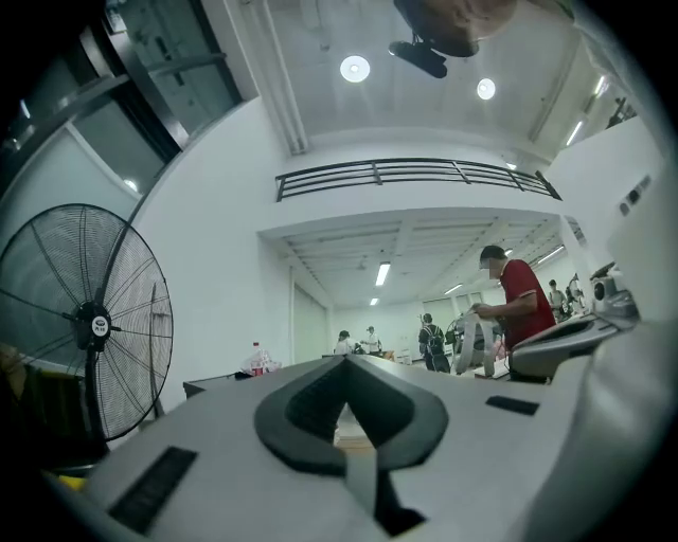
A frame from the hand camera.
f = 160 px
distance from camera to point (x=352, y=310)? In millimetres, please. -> That's 6456 mm.
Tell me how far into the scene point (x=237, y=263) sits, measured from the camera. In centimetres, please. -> That's 148.0 cm.
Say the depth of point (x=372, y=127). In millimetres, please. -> I'd say 2686 mm.
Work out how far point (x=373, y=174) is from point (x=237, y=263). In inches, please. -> The distance is about 89.3 in.
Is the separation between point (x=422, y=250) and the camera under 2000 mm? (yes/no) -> no
